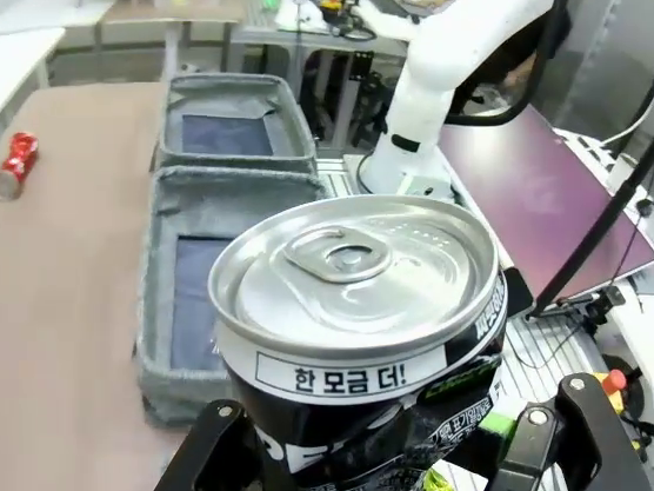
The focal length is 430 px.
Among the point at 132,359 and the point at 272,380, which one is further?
the point at 132,359

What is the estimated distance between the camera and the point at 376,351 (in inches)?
2.83

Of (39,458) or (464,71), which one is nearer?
(39,458)

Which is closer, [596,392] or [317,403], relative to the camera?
[317,403]

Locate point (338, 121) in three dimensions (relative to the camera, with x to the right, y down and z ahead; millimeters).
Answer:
(55, -599, 2011)

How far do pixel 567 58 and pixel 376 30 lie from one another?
5.843 feet

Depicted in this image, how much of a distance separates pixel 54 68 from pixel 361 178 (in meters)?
2.845

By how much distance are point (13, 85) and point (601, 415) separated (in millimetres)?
1142

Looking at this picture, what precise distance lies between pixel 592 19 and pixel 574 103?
642 mm

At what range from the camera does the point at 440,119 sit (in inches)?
30.01

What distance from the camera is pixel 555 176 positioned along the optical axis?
0.907m

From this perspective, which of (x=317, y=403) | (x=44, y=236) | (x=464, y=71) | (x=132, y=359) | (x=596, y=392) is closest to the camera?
(x=317, y=403)

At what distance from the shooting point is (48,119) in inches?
26.87

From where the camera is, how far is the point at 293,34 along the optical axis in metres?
1.640

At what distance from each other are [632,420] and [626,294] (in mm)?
258

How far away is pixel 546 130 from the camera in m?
1.011

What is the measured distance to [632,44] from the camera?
2005 millimetres

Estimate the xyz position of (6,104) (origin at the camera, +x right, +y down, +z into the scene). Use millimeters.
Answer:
(-711, -319, 722)

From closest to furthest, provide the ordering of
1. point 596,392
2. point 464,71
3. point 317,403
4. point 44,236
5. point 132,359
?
point 317,403, point 596,392, point 132,359, point 44,236, point 464,71

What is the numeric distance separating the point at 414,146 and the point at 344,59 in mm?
1521

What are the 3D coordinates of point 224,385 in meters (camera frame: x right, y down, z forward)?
(-0.084, 0.115, 0.331)

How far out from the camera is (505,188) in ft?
2.997

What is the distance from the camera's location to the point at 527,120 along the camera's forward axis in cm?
104.7
